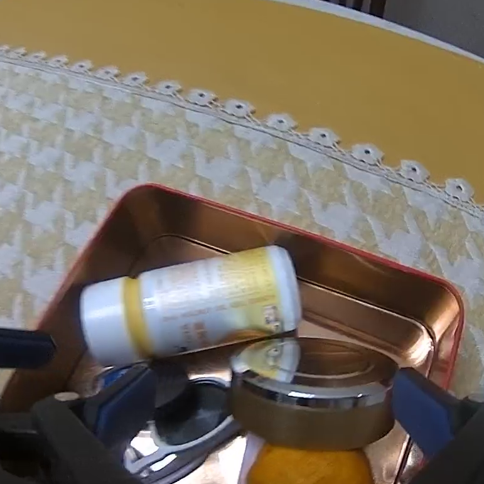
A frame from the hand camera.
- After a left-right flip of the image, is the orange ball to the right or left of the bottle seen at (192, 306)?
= left
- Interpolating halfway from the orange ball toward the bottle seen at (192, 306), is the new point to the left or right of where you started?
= left
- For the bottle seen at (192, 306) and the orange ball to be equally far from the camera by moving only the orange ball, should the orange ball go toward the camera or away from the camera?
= away from the camera
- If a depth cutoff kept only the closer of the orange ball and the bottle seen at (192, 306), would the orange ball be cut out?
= no
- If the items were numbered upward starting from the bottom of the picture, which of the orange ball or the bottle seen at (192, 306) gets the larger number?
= the bottle
